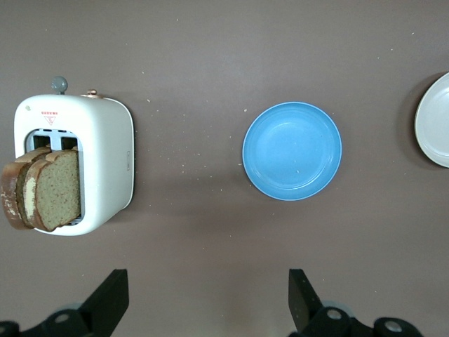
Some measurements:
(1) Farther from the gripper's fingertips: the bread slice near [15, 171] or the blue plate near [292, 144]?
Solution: blue plate
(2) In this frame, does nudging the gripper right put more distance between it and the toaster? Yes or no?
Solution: yes
